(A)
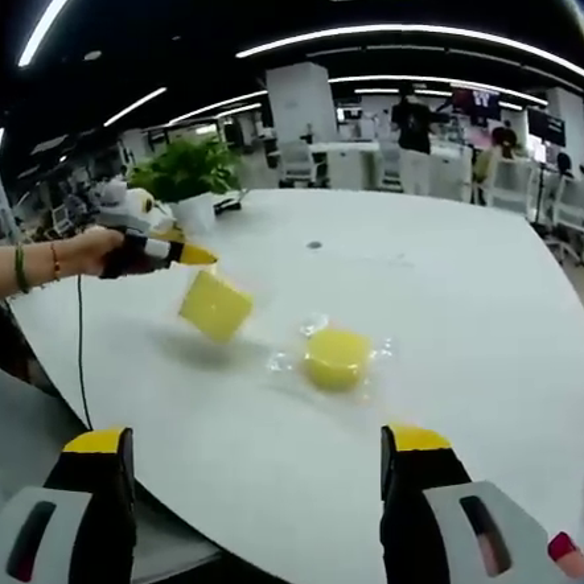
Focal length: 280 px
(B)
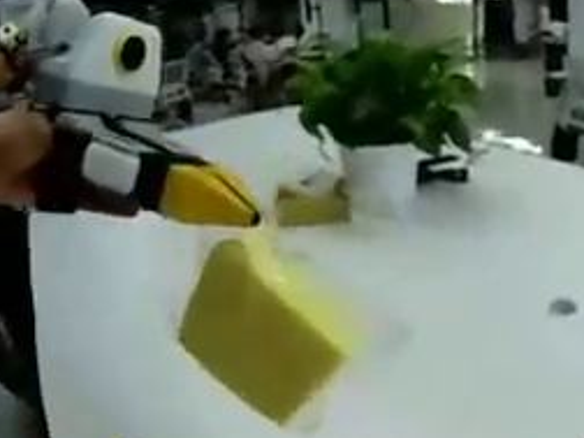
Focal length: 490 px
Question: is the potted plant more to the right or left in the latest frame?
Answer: Right.

